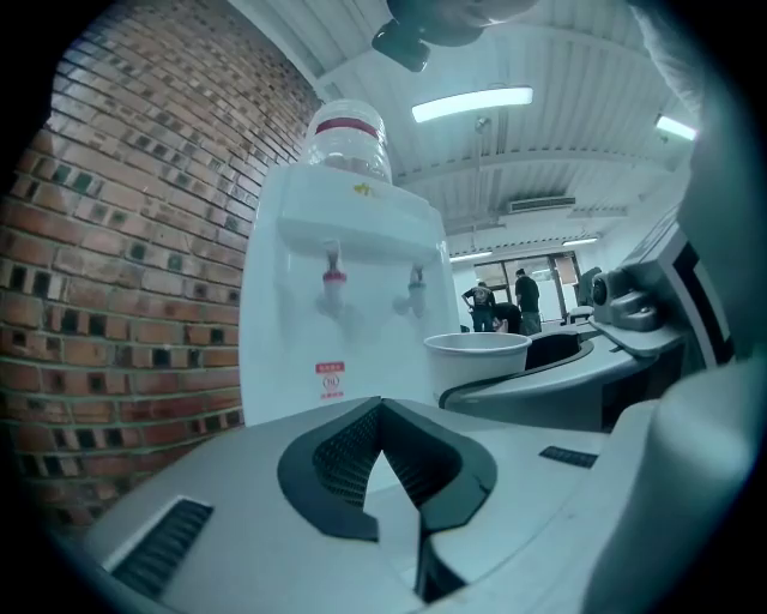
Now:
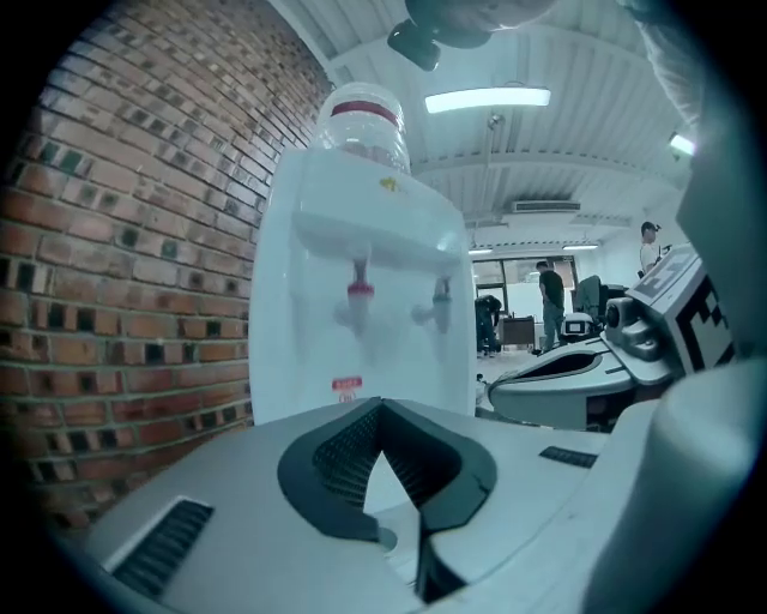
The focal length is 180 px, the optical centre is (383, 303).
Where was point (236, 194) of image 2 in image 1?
[235, 211]
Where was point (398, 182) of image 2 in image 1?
[372, 188]
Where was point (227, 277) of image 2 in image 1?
[229, 288]
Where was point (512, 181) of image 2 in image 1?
[505, 182]
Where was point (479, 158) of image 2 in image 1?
[471, 162]
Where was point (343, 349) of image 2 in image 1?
[325, 336]
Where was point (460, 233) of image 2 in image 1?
[436, 229]
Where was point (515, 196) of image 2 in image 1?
[510, 196]
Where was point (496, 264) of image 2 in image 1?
[498, 266]
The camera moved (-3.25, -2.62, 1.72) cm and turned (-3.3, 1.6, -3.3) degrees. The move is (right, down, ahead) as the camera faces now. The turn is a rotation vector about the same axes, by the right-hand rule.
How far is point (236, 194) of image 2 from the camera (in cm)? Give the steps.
Same point in image 1: (235, 211)
Lens distortion: too large to triangulate
Depth by eye ≈ 41.5 cm
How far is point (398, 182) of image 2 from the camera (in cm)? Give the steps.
Same point in image 1: (372, 188)
Lens distortion: too large to triangulate
Depth by eye ≈ 21.3 cm
